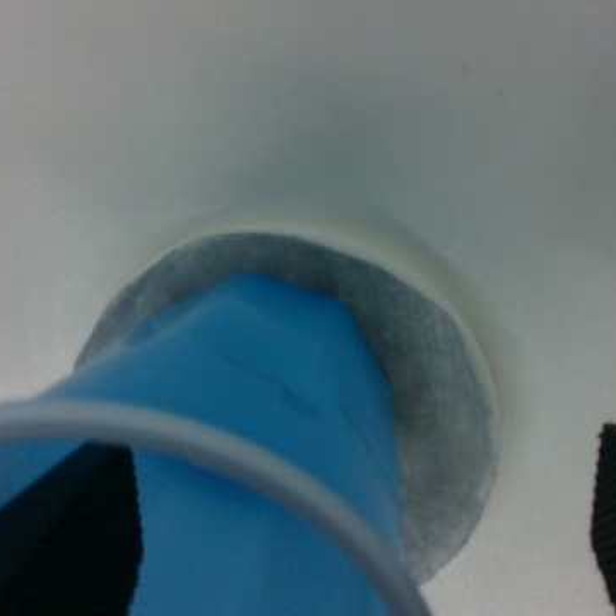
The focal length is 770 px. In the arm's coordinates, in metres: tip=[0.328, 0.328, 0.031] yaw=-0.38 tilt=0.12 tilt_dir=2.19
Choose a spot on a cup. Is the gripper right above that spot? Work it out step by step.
Cup: pixel (262, 385)
Going straight down, the gripper lands at: (384, 438)
Gap right in the image: about -0.022 m
Gap up in the image: about 0.013 m
Image right, in the arm's axes = (cos(yaw), sin(yaw)) = (cos(-0.38), sin(-0.38)) = (0.929, -0.371)
Image up, in the arm's axes = (-sin(yaw), cos(yaw)) = (0.371, 0.929)
Move = gap right * image right + gap up * image up = -0.022 * (0.929, -0.371) + 0.013 * (0.371, 0.929) = (-0.016, 0.020) m
Target = tip + move = (0.328, 0.328) + (-0.016, 0.020) = (0.312, 0.348) m
Length of the move = sqrt((-0.016)^2 + 0.020^2) = 0.026 m
Lined up (within 0.02 m)? 0.026 >= 0.02, so no
